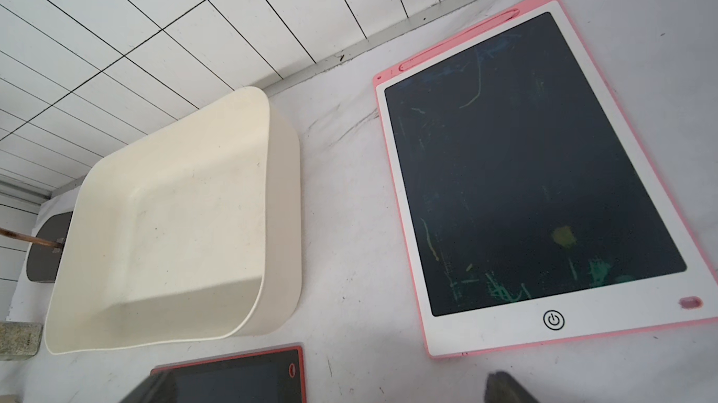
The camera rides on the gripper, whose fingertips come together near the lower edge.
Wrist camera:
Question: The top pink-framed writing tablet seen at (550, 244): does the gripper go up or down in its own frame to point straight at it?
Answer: Move down.

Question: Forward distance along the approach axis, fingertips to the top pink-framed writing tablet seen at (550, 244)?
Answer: Roughly 16.3 cm ahead of the tips.

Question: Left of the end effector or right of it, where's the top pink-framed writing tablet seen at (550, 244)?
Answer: Confirmed: right.

